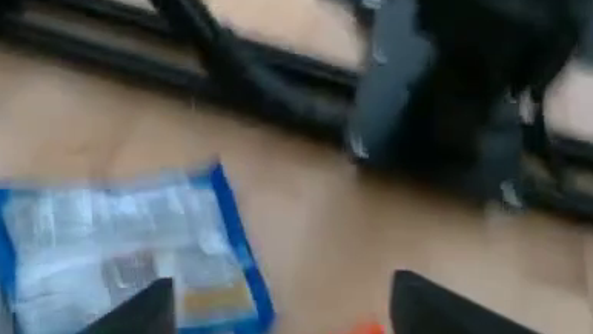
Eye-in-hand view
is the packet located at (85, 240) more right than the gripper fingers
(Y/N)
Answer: N
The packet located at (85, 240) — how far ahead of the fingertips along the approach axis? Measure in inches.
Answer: 5.7 in
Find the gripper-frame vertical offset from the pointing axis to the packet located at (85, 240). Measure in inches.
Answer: down by 1.8 in
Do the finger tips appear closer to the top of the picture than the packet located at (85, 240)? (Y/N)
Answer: N
